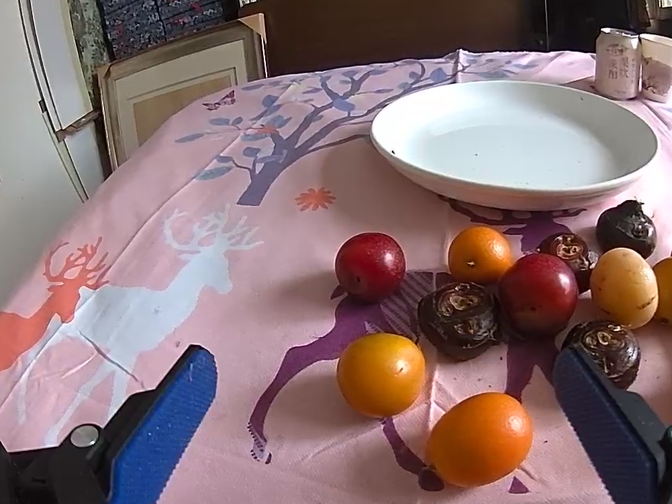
How wide is the yellow fruit at (380,369), so I know how far to open the claw? Measure in metres.
0.036
Which is farther out, the white plate or the yellow fruit at (380,369)?
white plate
Checking: how far is the small orange citrus at (481,254) from my camera right now? Measure in metres.
0.217
